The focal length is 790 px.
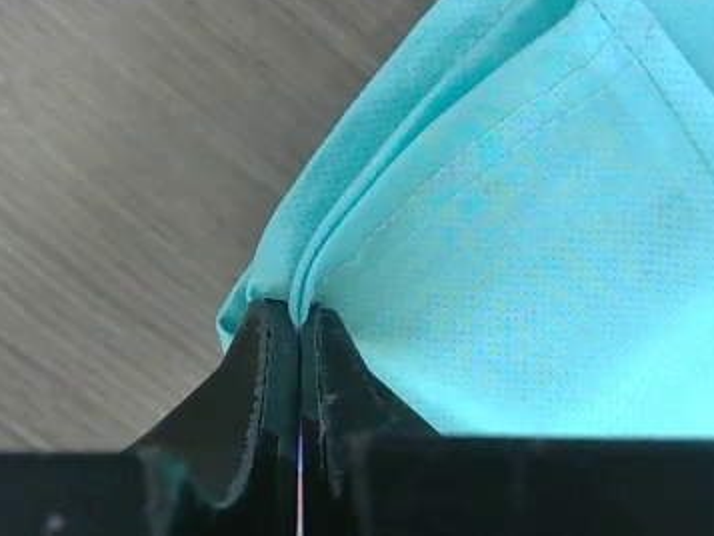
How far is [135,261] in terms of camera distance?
0.163 m

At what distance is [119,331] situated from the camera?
0.552 feet

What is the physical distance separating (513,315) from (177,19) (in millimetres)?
90

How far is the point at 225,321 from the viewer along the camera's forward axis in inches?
6.52

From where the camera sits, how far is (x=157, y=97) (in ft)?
0.496

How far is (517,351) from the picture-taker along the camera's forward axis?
0.169 metres

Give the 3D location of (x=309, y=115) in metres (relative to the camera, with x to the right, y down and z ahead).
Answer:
(-0.009, -0.030, 0.152)

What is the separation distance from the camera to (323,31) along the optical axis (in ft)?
0.482

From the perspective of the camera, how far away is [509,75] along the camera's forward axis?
15.0 centimetres

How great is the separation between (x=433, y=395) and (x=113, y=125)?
0.088m

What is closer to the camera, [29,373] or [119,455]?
[119,455]

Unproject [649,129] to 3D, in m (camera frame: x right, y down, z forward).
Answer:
(0.056, -0.027, 0.153)

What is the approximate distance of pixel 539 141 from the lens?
0.154 m

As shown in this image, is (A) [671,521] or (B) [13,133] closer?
(A) [671,521]

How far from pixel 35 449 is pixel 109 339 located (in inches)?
1.36

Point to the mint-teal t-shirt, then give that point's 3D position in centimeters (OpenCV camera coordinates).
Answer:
[633, 209], at (5.5, -1.2, 15.8)

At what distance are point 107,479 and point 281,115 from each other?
12.6 centimetres

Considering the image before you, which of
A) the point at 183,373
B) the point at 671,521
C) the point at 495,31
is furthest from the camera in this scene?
the point at 183,373
